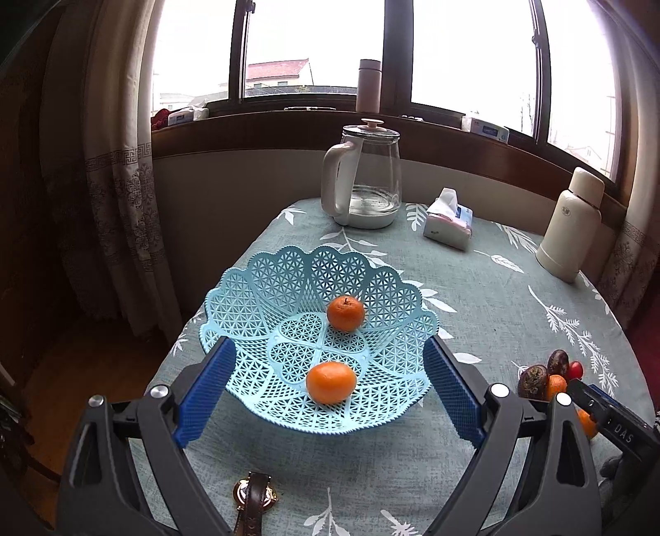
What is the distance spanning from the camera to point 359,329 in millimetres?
276

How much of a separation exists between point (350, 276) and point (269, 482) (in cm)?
23.7

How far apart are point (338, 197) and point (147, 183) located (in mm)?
698

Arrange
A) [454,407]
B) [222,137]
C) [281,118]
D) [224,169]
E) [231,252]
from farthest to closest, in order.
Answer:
[231,252]
[224,169]
[222,137]
[281,118]
[454,407]

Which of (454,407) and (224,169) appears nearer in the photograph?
(454,407)

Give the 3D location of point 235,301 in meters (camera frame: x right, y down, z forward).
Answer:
(-0.093, 0.032, 0.243)

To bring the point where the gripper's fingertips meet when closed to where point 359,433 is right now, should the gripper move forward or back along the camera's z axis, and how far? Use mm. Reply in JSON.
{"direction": "forward", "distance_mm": 45}

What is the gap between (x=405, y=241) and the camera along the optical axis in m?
0.443

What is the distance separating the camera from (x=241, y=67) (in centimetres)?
62.5

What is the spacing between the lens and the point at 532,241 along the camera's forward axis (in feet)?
1.645

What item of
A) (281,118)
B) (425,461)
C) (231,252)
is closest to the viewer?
(425,461)

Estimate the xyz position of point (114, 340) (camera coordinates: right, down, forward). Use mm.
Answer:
(-1169, 388, 985)

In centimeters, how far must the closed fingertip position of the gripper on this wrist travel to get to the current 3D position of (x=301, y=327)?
14.2

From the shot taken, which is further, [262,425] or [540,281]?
[540,281]

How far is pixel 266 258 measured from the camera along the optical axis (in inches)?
10.94

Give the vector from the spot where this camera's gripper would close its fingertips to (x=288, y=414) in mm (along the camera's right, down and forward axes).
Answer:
(-28, 72, 33)

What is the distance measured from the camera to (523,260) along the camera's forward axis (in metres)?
0.423

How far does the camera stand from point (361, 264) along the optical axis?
300mm

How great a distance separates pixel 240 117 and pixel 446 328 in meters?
0.741

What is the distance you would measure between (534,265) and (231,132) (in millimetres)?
872

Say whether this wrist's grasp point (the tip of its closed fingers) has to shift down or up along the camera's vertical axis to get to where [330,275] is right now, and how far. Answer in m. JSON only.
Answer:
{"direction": "up", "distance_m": 0.028}

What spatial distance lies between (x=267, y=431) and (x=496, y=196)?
775 millimetres

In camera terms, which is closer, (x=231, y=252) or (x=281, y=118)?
(x=281, y=118)

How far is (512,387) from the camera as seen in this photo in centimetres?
20.4

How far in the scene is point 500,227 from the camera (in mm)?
532

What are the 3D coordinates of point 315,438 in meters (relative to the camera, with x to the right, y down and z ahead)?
(-0.010, 0.135, 0.171)

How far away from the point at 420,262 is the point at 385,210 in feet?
0.481
